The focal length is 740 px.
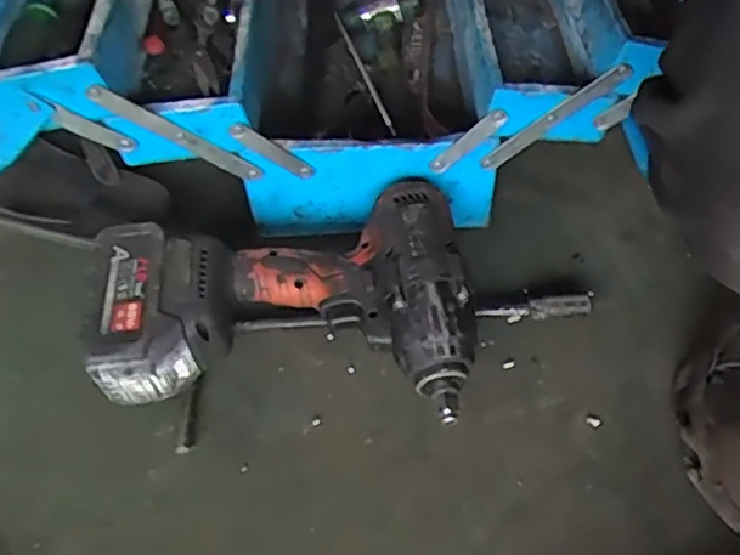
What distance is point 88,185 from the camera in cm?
66.5

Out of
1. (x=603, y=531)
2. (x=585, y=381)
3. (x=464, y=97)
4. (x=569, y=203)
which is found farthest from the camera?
(x=464, y=97)

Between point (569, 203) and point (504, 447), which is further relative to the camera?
point (569, 203)

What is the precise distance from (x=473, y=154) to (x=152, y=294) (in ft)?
0.833

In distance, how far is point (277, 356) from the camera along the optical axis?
22.48 inches

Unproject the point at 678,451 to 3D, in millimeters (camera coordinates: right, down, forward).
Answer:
(218, 122, 514)

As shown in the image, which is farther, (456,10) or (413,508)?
(456,10)

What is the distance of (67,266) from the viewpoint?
24.66 inches

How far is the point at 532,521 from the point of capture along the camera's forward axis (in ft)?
1.620

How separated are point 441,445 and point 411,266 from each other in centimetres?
12.7

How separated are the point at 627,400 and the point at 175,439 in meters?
0.322

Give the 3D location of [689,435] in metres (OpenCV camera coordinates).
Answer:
(0.223, 0.109, 0.507)

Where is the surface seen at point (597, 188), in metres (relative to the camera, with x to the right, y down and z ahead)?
(0.203, -0.079, 0.640)

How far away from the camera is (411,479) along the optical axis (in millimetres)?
517

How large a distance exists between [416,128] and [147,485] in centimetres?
38.6

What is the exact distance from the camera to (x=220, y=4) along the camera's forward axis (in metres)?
0.595

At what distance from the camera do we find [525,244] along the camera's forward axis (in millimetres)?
627

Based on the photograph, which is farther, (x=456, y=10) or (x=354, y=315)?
(x=456, y=10)

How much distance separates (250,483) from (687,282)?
37.4cm

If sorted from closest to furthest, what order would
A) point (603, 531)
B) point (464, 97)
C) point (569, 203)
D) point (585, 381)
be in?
point (603, 531) → point (585, 381) → point (569, 203) → point (464, 97)

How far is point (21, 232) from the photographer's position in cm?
64.6

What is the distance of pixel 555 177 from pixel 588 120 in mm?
112

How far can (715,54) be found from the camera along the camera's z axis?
0.197 m
